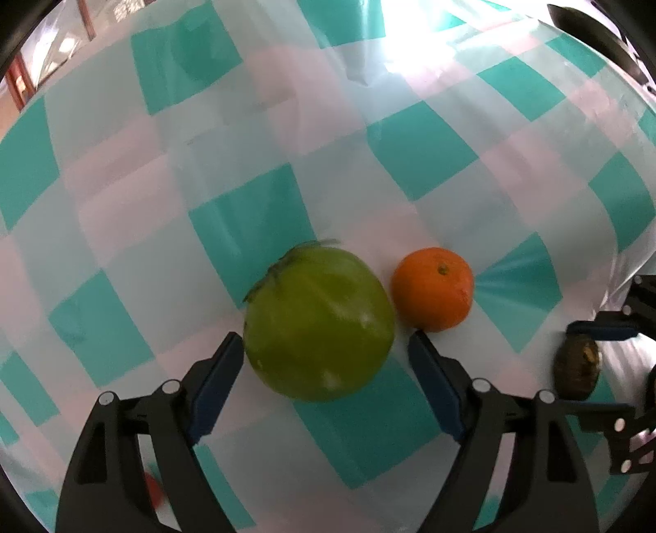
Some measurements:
**Looking at this photo, would you say pixel (445, 448) is nearer to the camera than pixel (480, 147)?**
Yes

**Looking at this photo, would you say pixel (256, 327) is nearer to the camera than pixel (398, 140)?**
Yes

**Looking at this photo, would you say pixel (406, 379) is nearer to the camera than pixel (210, 383)?**
No

